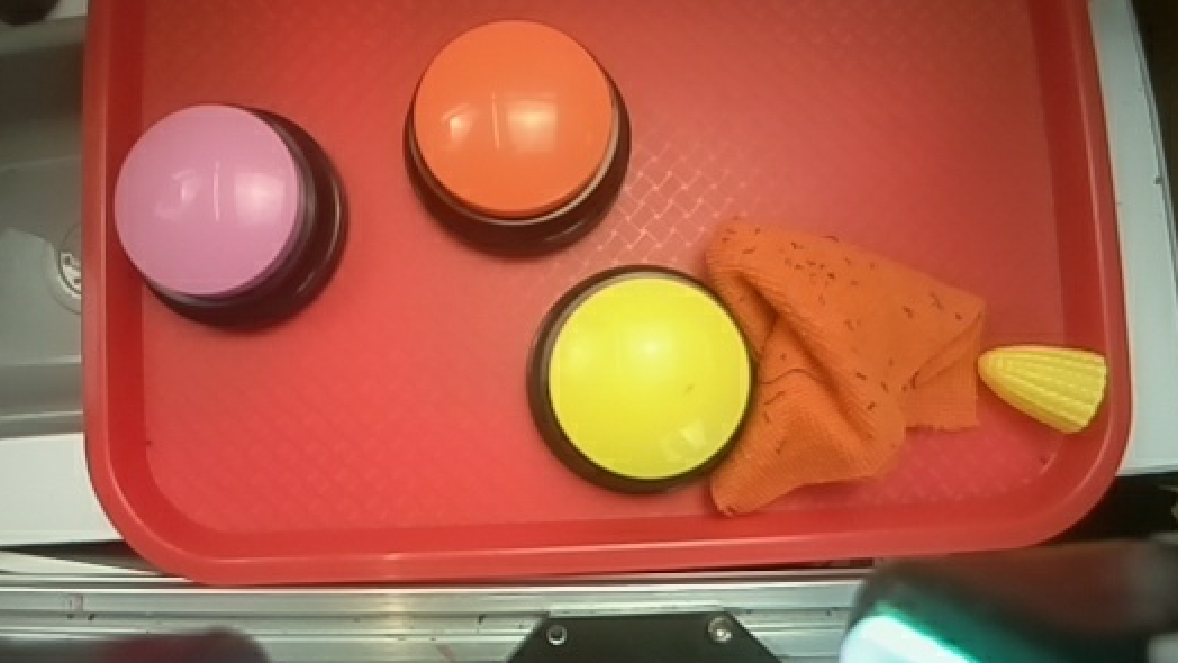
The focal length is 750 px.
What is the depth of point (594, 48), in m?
0.296
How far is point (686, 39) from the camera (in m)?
0.297
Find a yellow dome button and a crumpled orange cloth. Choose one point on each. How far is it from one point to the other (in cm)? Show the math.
Yellow dome button: pixel (644, 376), depth ≈ 25.6 cm
Crumpled orange cloth: pixel (839, 362), depth ≈ 24.9 cm
Difference in the image plane ≈ 6.5 cm
Depth difference = 25.6 − 24.9 = 0.7 cm
Straight-line distance = √(difference in the image plane² + depth difference²) = √(6.5² + 0.7²) = 6.5 cm
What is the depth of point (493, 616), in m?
0.283
